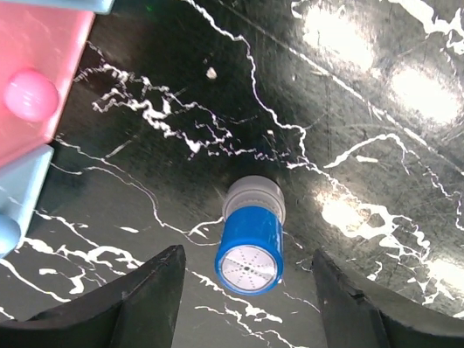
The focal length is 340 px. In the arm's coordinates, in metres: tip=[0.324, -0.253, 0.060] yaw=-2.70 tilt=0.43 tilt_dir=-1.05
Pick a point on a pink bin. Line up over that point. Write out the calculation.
Pink bin: pixel (17, 50)
Where the gripper would land: (249, 254)
Error right in the image ~ -0.080 m
Error up in the image ~ 0.080 m
Image right, in the arm's axes = (cos(yaw), sin(yaw)) = (cos(-2.70), sin(-2.70)) = (-0.904, -0.427)
Image up, in the arm's axes = (-sin(yaw), cos(yaw)) = (0.427, -0.904)
Move = error right * image right + error up * image up = -0.080 * (-0.904, -0.427) + 0.080 * (0.427, -0.904) = (0.106, -0.038) m
Goal = tip + move = (0.324, -0.253) + (0.106, -0.038) = (0.430, -0.291) m
Distance to move = sqrt(0.106**2 + (-0.038)**2) = 0.113 m
Lined up to begin with (within 0.02 m)? 0.113 >= 0.02, so no
